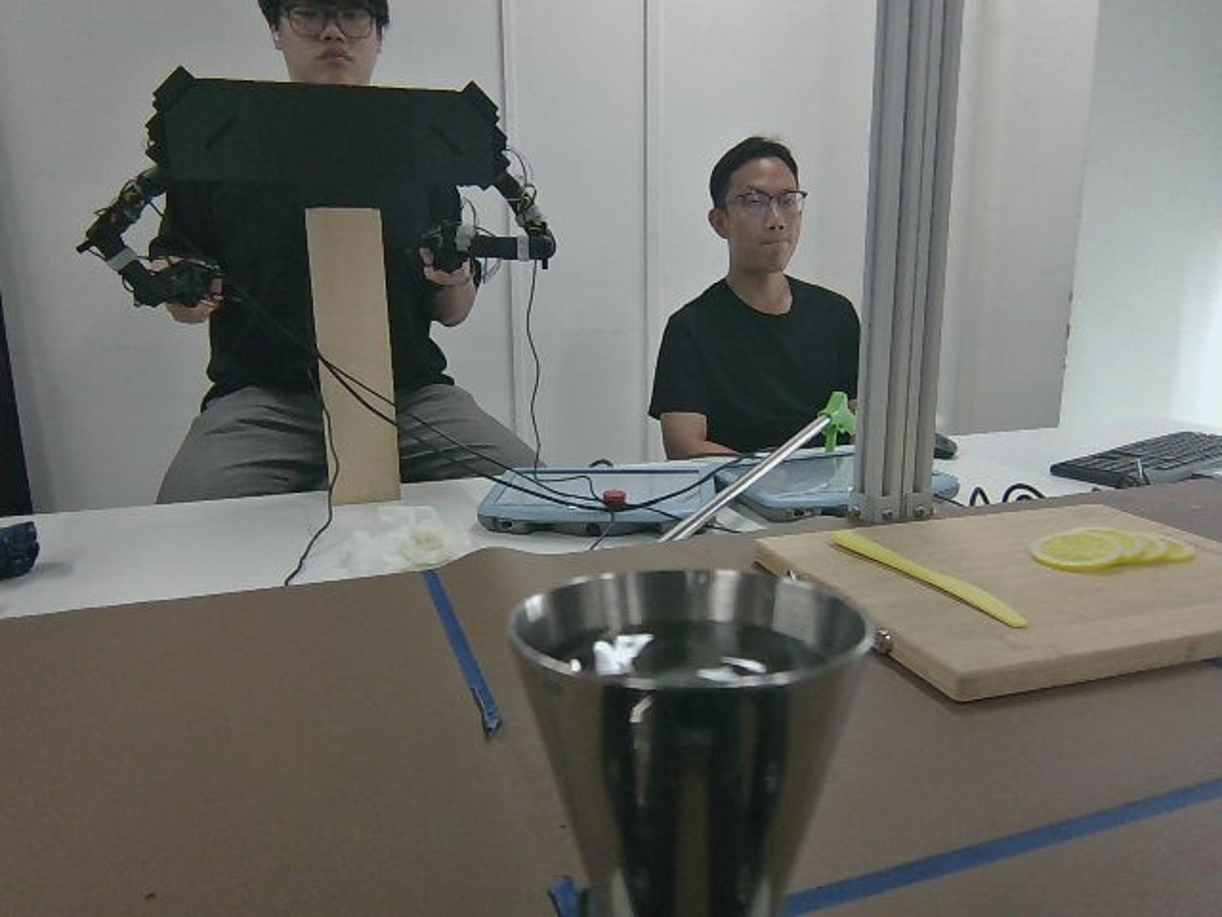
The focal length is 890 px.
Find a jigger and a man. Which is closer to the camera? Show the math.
Jigger: pixel (690, 753), depth ≈ 10.2 cm
Man: pixel (753, 358), depth ≈ 185.9 cm
Comparison: 10.2 < 185.9
Closer to the camera: jigger
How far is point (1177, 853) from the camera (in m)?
0.341
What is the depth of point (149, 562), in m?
0.988
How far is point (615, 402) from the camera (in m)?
2.742
